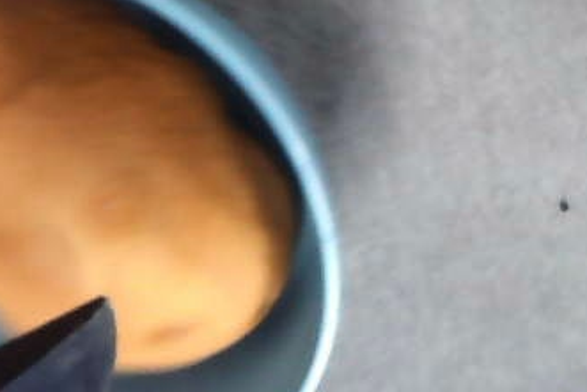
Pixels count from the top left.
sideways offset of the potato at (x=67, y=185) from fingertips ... 6 centimetres left
